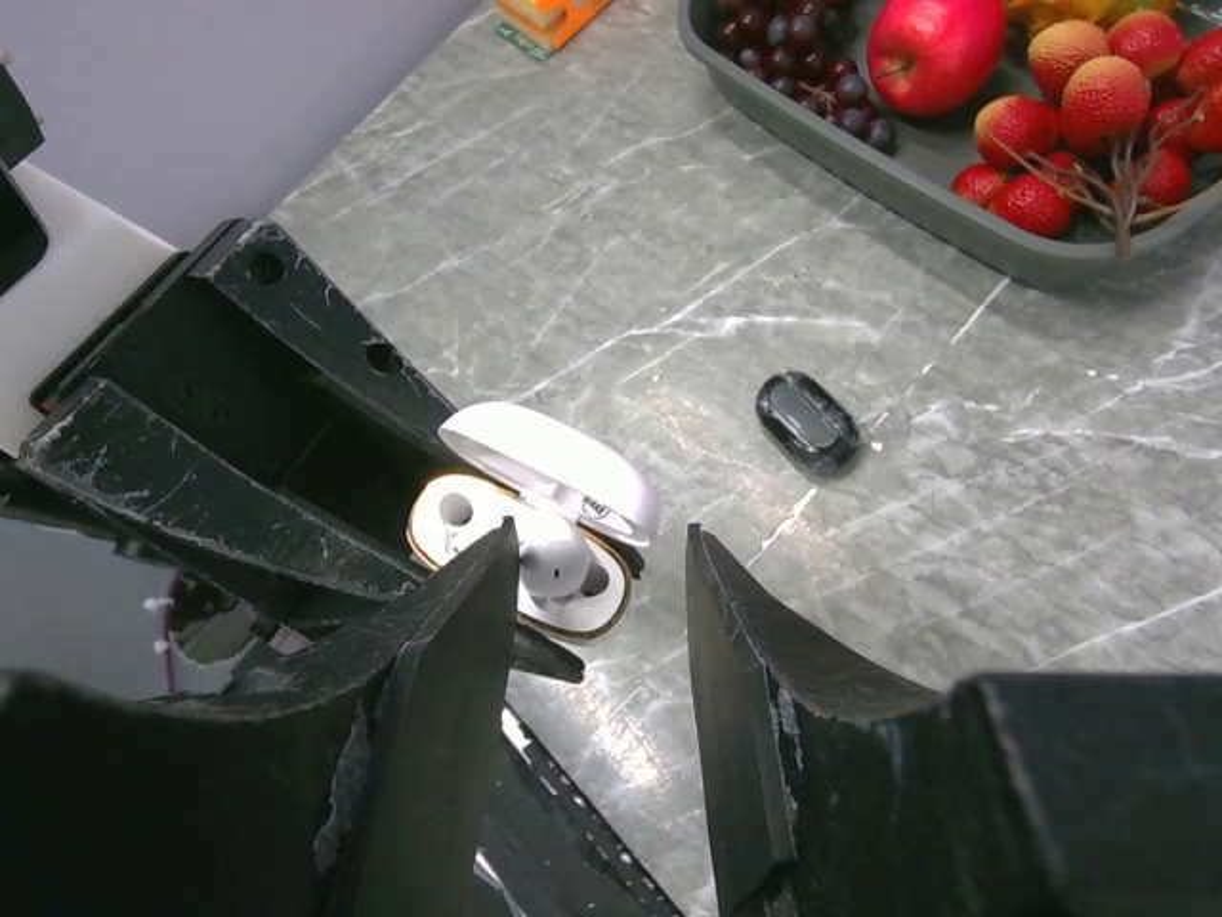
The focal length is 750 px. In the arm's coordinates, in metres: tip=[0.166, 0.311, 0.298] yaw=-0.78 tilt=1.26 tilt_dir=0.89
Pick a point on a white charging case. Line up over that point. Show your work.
White charging case: at (541, 463)
Spot straight below the gripper: (640, 577)
Offset right in the picture ≈ -0.012 m
Offset up in the picture ≈ 0.018 m
Picture right, in the arm's axes = (cos(yaw), sin(yaw)) = (cos(-0.78), sin(-0.78)) = (0.711, -0.703)
Picture up, in the arm's axes = (-sin(yaw), cos(yaw)) = (0.703, 0.711)
Move = offset right × picture right + offset up × picture up = -0.012 × (0.711, -0.703) + 0.018 × (0.703, 0.711) = (0.004, 0.021) m
Target = tip + move = (0.166, 0.311) + (0.004, 0.021) = (0.170, 0.332) m
Distance to move = √(0.004² + 0.021²) = 0.021 m
Lined up already (within 0.02 m)? 0.021 ≥ 0.02, so no
